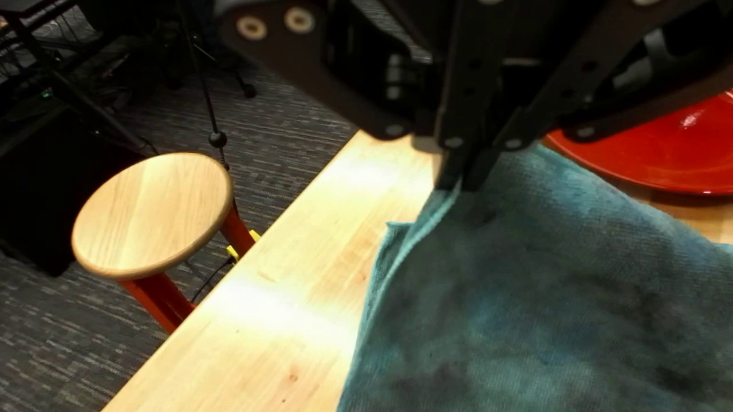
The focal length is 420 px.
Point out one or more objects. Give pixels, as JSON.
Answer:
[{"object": "cloth", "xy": [515, 297]}]

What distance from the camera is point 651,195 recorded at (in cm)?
30.1

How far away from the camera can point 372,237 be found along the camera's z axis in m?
0.317

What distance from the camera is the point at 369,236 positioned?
1.043ft

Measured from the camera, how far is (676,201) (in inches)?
11.66

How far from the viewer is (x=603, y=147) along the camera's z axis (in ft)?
1.061
